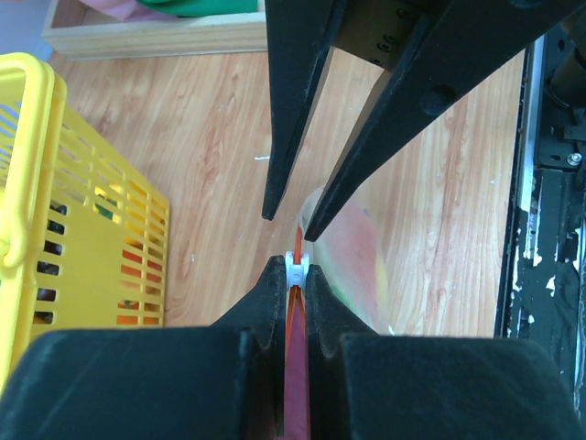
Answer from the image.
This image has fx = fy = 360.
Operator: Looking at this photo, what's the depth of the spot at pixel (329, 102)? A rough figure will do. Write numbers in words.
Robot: forty-seven centimetres
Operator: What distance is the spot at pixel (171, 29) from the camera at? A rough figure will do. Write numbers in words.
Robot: forty-nine centimetres
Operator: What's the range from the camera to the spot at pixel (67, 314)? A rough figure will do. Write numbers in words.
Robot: twenty-seven centimetres
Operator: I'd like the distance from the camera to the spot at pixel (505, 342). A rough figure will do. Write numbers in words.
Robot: three centimetres
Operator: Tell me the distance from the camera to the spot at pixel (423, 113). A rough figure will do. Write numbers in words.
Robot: ten centimetres
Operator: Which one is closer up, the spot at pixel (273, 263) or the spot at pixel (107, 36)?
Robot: the spot at pixel (273, 263)
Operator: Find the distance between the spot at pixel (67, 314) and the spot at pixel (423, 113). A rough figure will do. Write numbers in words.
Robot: twenty-nine centimetres
